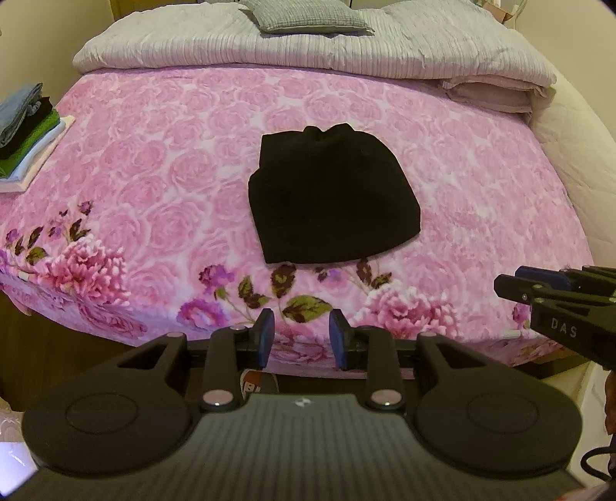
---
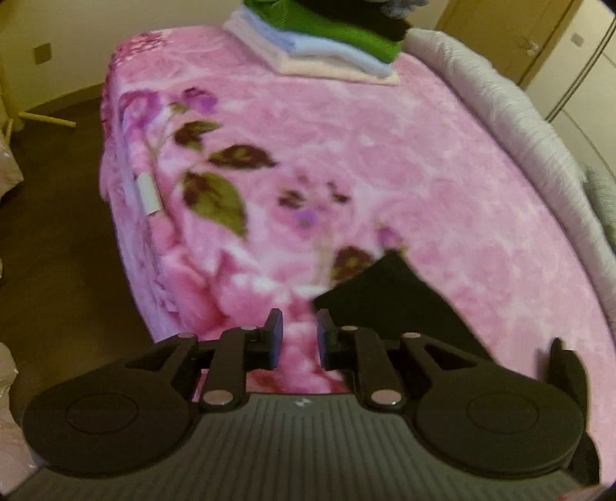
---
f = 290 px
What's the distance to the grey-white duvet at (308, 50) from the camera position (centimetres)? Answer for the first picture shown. 75.7 cm.
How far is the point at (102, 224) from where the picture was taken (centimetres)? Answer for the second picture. 74.3 cm.
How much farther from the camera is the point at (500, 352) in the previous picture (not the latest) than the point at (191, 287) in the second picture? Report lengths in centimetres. 31.9 cm.
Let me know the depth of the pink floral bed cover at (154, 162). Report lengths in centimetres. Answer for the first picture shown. 59.2 cm.
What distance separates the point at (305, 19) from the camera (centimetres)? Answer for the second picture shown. 31.9 cm.
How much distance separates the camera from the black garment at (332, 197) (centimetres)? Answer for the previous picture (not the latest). 52.9 cm.
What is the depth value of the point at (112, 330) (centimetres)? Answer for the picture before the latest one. 51.5 cm.
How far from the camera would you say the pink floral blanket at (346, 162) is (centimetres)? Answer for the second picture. 31.8 cm.
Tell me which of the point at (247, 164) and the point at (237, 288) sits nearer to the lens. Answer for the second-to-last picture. The point at (237, 288).
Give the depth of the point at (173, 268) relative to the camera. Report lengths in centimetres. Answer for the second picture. 19.5 cm.
